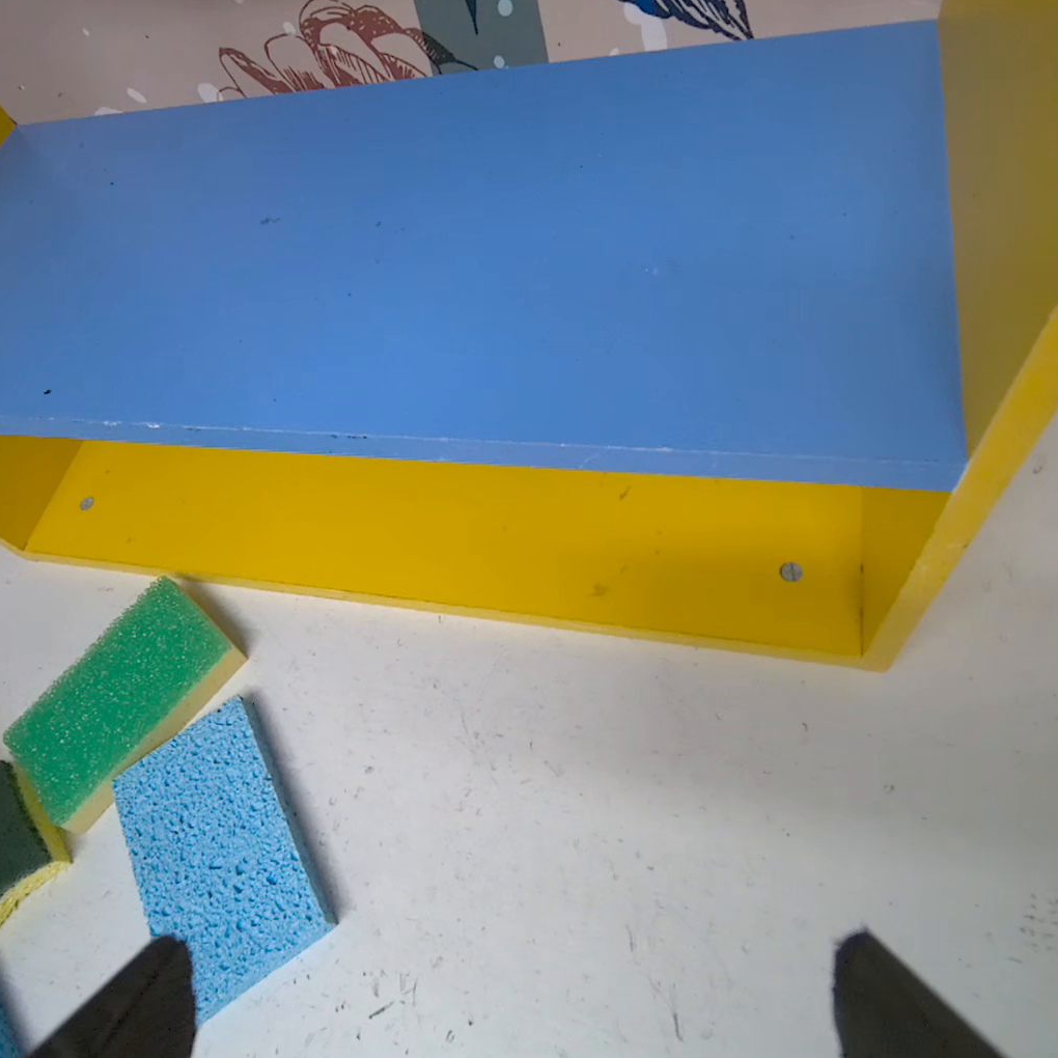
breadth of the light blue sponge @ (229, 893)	3.1 inches
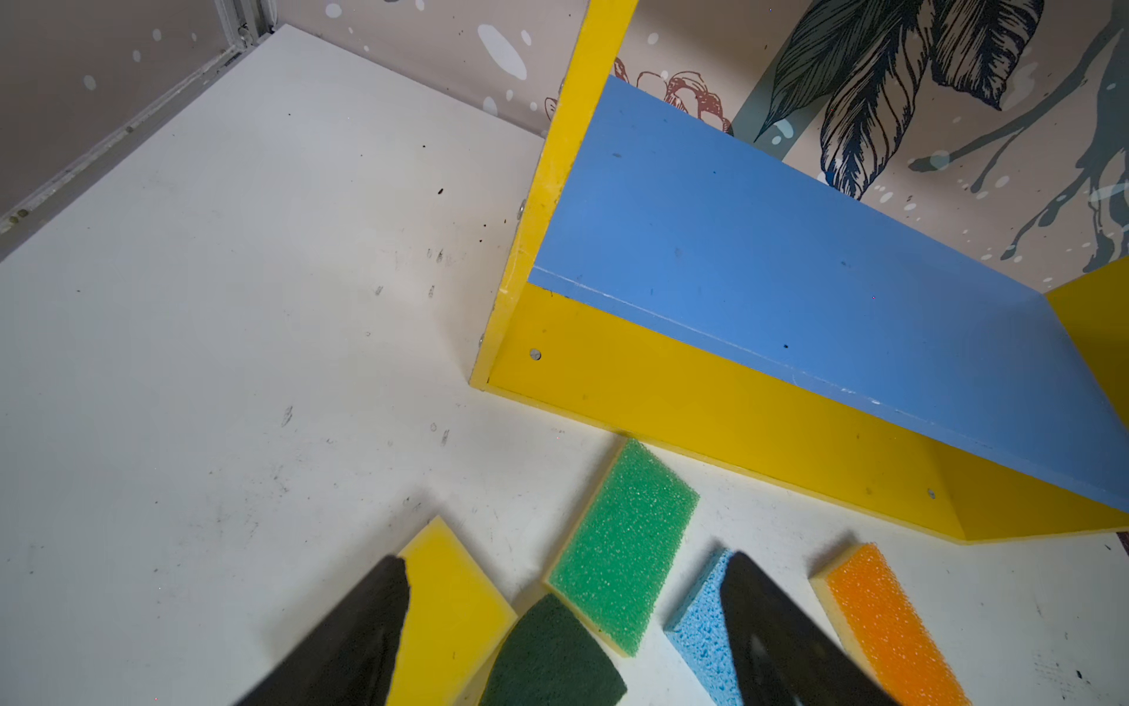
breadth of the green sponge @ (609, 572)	2.7 inches
